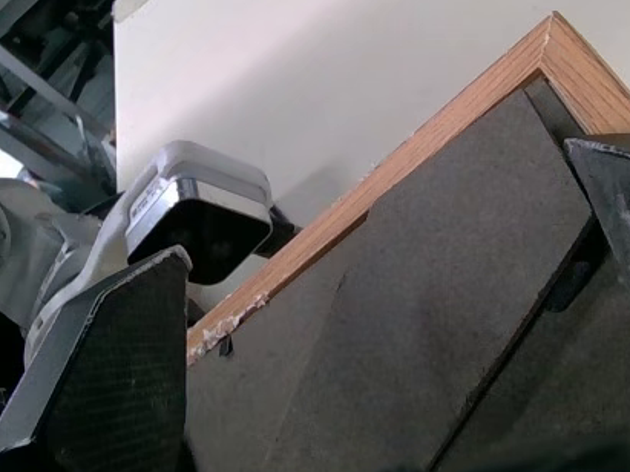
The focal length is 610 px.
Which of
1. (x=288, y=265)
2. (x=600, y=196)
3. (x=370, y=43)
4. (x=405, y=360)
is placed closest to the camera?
(x=600, y=196)

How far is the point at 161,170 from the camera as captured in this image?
0.216m

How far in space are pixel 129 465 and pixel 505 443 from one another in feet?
0.235

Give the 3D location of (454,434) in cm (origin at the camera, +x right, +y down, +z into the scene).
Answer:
(2.8, 3.9, 12.2)

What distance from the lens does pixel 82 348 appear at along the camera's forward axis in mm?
72

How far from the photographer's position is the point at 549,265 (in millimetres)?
107

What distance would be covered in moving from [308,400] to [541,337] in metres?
0.058

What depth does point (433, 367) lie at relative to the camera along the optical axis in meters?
0.121

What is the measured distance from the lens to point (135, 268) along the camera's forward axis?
9.1cm

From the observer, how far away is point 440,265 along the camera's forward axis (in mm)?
123

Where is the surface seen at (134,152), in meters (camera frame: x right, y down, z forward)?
(-0.114, -0.053, 0.380)

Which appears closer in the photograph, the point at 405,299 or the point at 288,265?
the point at 405,299

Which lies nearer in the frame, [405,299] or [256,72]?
[405,299]

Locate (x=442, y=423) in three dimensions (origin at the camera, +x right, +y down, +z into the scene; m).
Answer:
(0.025, 0.037, 0.122)

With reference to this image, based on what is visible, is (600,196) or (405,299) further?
(405,299)

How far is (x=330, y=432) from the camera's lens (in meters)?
0.140

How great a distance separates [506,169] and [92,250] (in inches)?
6.59

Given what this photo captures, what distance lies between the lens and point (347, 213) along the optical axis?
167mm

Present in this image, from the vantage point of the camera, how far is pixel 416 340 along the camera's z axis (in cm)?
12.7

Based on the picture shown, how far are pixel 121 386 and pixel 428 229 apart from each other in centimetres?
7.2

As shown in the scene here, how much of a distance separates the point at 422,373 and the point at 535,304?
2.7cm

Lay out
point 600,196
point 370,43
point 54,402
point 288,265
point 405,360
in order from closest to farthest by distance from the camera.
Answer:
point 54,402 → point 600,196 → point 405,360 → point 288,265 → point 370,43

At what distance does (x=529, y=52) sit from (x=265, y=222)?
13.0cm
